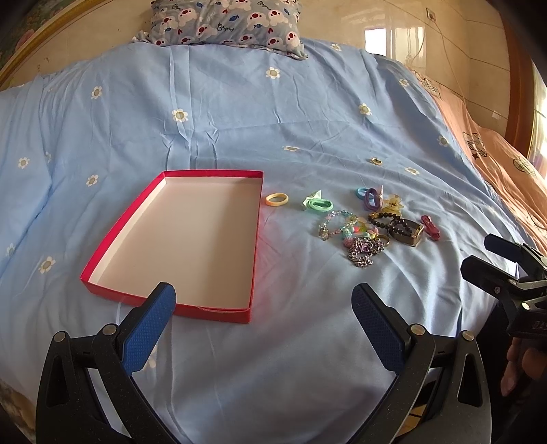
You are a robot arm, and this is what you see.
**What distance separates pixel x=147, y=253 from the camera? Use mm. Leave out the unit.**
257

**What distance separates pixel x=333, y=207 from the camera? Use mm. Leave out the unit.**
335

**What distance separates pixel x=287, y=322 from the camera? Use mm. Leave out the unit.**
183

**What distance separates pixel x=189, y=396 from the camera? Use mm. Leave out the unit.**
126

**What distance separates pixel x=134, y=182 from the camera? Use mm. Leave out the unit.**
457

